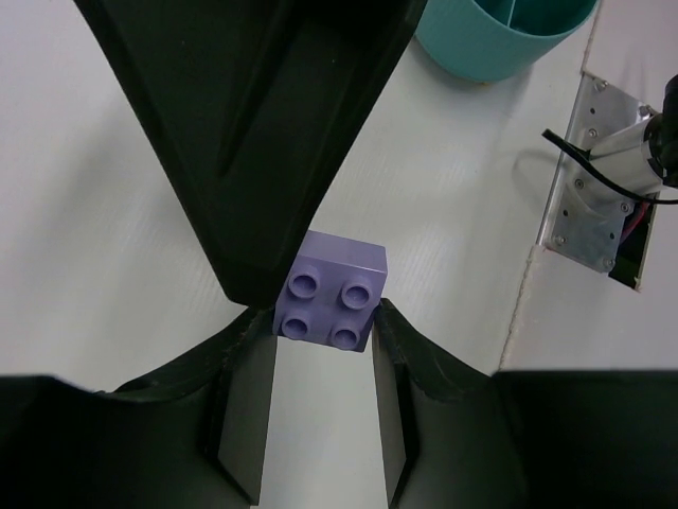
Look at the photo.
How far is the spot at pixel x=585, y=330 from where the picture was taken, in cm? 41.0 cm
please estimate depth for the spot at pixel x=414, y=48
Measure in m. 0.403 m
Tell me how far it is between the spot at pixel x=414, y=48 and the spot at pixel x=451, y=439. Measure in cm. 42.2 cm
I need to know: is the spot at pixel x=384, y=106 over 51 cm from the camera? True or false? false
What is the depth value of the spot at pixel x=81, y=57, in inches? 12.9 in
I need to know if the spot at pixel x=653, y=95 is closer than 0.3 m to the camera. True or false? false
